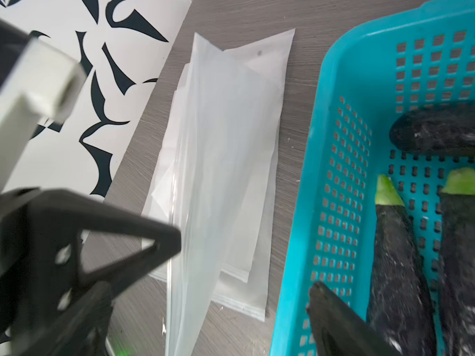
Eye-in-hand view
Operator: Left/right offset of the eggplant located at (400,309) with respect to the end effector (cm)? Tell me briefly.
Robot: That's 13.7 centimeters right.
Operator: Would the jaws have to travel up or down in the wrist-cam image to be aimed directly at the eggplant located at (400,309)? Tell me briefly.
Robot: Move the hand down.
Operator: With respect to the gripper, is the teal basket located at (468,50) located on the left or on the right? Tell me briefly.
Robot: That's right.
Operator: How far in front of the tool tip does the teal basket sit along the gripper's pointing direction, ignoring sideways offset (cm)? Tell me briefly.
Robot: Around 12.0 centimeters forward.
Operator: In the direction the fingers point, how far is the eggplant located at (400,309) ahead of the jaws (cm)? Tell me briefly.
Robot: Approximately 4.6 centimeters.
Operator: wrist cam says up or down from the gripper's centerline for the teal basket? Tell me briefly.
Robot: In the picture, up.
